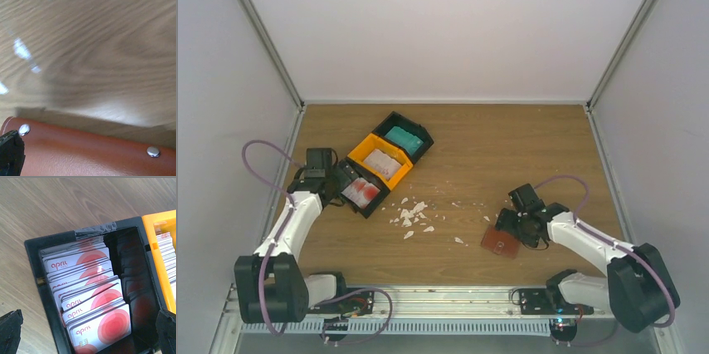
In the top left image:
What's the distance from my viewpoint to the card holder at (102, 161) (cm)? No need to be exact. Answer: 10
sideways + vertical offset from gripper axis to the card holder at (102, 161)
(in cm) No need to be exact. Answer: left by 0, then down by 1
